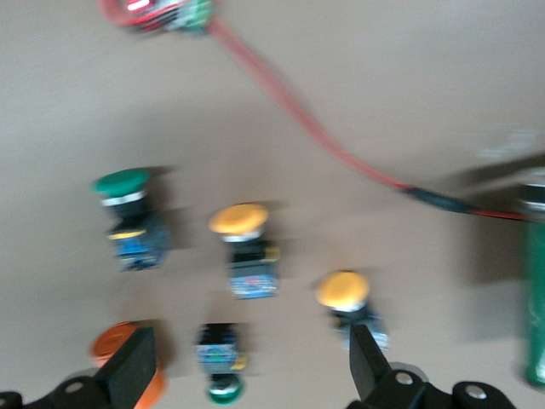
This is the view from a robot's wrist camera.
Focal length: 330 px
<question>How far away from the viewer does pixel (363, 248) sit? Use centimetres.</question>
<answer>29.2 centimetres</answer>
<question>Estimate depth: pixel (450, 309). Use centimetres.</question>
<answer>31.4 centimetres</answer>
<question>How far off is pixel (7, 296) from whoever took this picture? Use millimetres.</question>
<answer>330 millimetres</answer>
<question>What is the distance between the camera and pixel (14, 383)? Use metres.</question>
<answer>0.383 metres</answer>
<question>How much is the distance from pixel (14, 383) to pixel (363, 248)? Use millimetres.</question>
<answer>427 millimetres</answer>
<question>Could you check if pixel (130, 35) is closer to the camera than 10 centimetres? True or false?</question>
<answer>false</answer>
